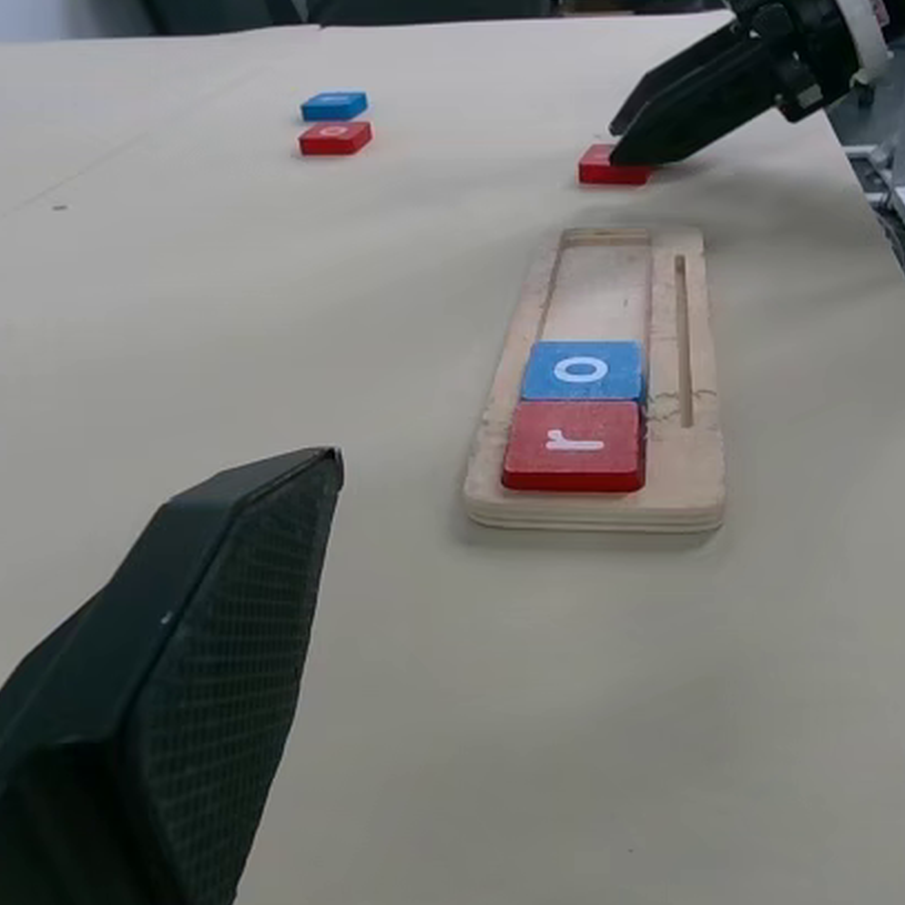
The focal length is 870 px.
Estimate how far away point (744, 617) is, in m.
0.164
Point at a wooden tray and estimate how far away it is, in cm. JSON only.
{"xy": [606, 285], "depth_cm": 27.4}
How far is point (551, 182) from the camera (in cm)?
36.7
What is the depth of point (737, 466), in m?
0.203
